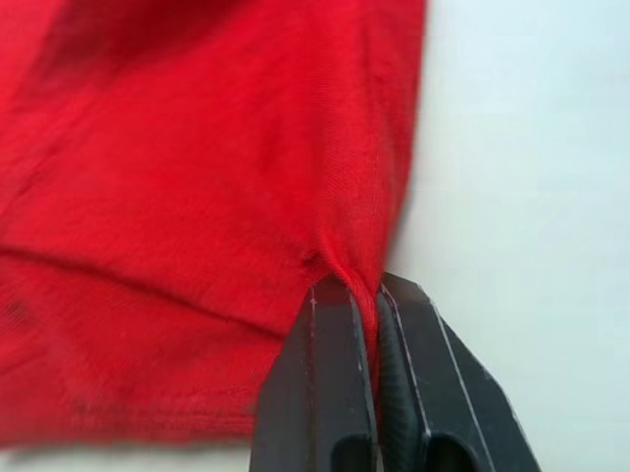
Question: Please report the distance between the lens and point (316, 81). I need it in cm. A rough figure will do. Format: JSON
Answer: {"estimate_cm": 11}

Question: Please report the distance between the lens and point (40, 139). I need it in cm. A rough figure will do. Format: JSON
Answer: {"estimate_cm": 13}

Question: Please report the distance between the lens and point (23, 65). I need it in cm. A rough figure will do. Format: JSON
Answer: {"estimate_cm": 14}

